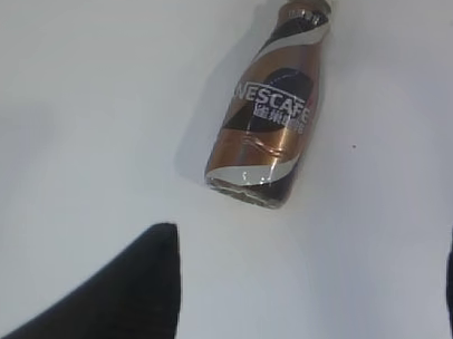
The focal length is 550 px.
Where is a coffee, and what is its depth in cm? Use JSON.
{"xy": [272, 114], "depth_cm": 34.7}
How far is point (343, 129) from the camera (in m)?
0.41
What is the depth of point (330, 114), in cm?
41.3
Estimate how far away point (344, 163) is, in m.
0.41
